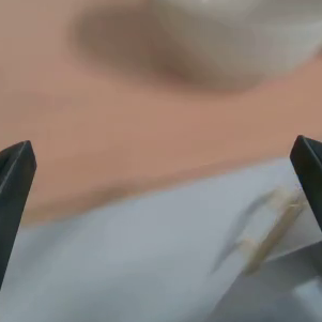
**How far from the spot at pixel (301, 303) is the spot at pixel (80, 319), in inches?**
Close to 26.9in.

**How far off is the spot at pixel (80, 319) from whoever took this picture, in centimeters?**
I'd say 37.1cm.

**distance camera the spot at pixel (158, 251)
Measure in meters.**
Maybe 0.313m.

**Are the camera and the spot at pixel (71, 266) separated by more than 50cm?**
Nope

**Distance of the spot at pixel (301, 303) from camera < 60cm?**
Nope

